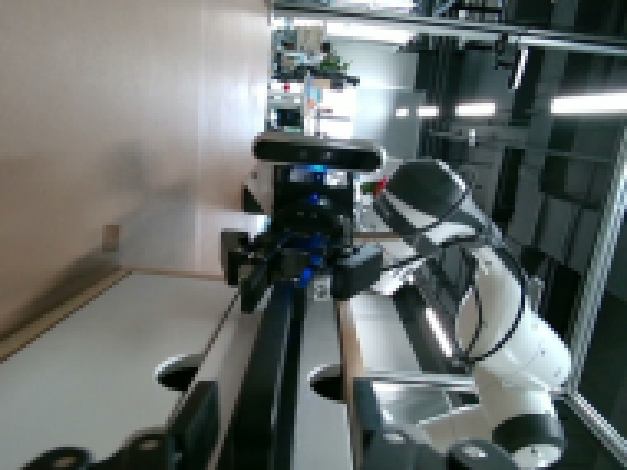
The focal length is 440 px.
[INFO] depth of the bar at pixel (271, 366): 18.0 cm
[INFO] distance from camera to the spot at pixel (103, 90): 34.4 cm
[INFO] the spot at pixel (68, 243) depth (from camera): 31.5 cm
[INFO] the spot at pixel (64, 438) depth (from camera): 17.9 cm
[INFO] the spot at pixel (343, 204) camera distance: 35.0 cm
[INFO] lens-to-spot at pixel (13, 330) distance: 26.6 cm
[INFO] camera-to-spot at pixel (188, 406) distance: 13.8 cm
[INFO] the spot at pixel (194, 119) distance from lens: 60.2 cm
